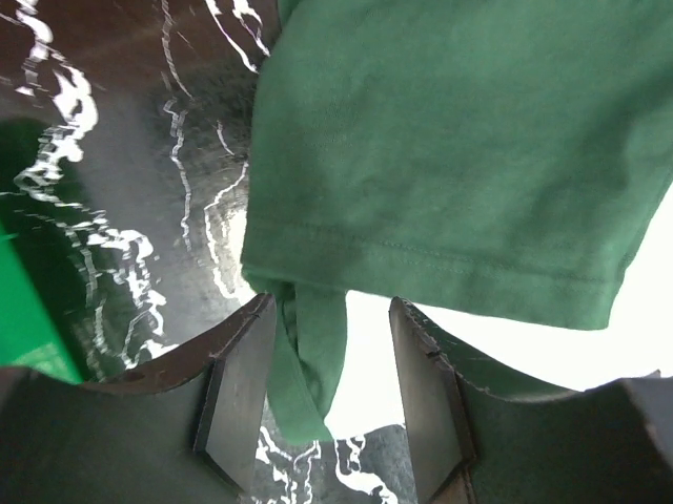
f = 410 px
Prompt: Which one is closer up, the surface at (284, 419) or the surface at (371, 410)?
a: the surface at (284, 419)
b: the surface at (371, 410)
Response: a

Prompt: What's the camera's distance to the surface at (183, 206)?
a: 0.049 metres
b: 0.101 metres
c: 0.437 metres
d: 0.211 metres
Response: d

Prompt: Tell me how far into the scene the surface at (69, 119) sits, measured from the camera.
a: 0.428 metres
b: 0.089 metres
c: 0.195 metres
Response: c

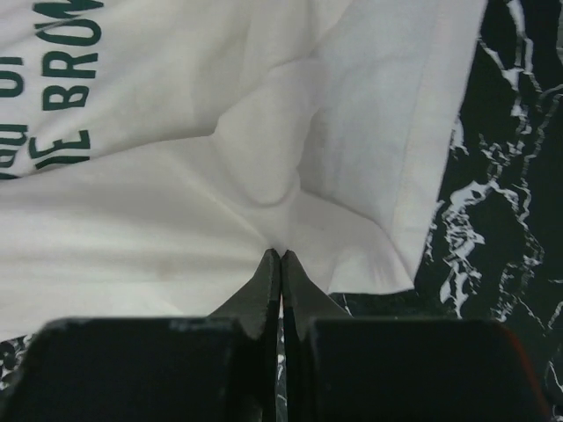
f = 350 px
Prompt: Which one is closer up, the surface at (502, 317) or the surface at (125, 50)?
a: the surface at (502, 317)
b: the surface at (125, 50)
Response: b

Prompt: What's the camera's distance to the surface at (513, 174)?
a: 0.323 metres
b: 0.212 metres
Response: b

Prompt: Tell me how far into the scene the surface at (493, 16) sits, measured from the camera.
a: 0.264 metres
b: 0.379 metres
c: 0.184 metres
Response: c

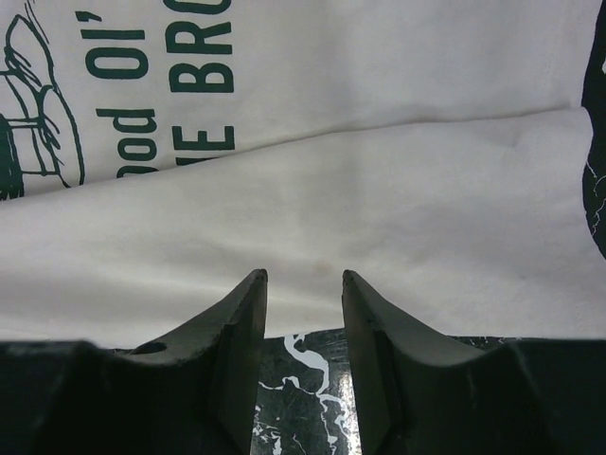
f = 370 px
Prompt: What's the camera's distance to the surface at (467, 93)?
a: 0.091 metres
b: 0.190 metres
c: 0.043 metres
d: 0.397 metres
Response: b

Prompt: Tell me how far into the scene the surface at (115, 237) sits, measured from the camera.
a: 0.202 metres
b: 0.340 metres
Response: a

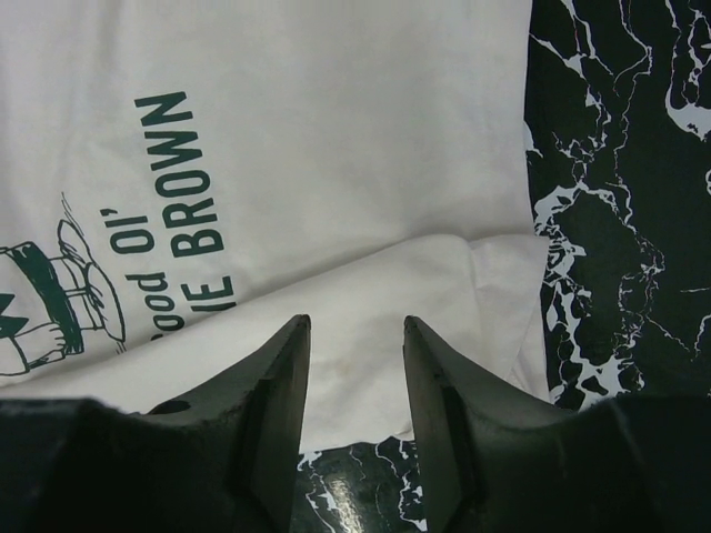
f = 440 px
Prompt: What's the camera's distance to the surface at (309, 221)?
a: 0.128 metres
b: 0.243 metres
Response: b

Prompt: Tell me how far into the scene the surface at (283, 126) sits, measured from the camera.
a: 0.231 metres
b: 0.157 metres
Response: a

